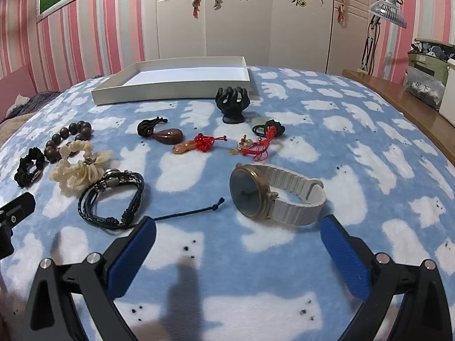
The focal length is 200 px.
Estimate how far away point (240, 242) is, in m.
0.139
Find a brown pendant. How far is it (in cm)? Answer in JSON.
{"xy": [167, 135], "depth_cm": 23.4}
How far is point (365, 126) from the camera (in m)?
0.294
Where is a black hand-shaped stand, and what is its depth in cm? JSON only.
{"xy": [232, 104], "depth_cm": 26.9}
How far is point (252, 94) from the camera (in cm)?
37.2
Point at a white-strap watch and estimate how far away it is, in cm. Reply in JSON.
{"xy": [276, 195], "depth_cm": 13.9}
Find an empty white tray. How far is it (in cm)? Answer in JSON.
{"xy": [172, 88], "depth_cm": 33.0}
